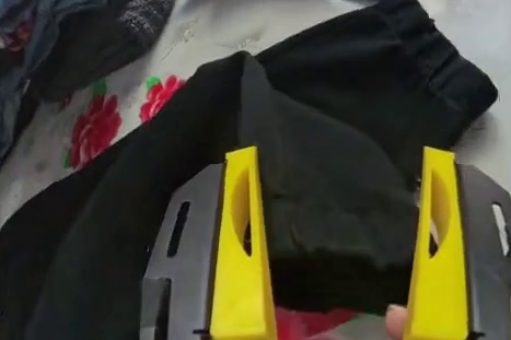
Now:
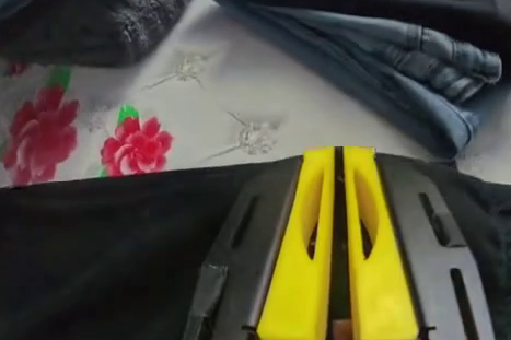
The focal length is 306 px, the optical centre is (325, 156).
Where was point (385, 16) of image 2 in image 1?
out of view
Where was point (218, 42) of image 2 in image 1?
[204, 6]
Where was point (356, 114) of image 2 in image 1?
[315, 2]
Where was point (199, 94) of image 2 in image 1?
[199, 44]
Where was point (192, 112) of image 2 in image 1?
[196, 58]
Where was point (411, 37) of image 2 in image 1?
out of view
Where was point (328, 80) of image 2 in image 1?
out of view
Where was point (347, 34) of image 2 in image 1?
out of view
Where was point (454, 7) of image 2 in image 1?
out of view
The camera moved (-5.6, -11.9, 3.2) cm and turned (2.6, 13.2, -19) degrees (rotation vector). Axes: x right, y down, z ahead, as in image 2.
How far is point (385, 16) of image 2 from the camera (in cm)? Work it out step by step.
In image 1: out of view, so can't triangulate
Estimated depth ≈ 25.0 cm
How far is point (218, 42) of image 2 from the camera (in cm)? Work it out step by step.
In image 1: (204, 6)
Lens distortion: too large to triangulate
Estimated depth ≈ 31.1 cm
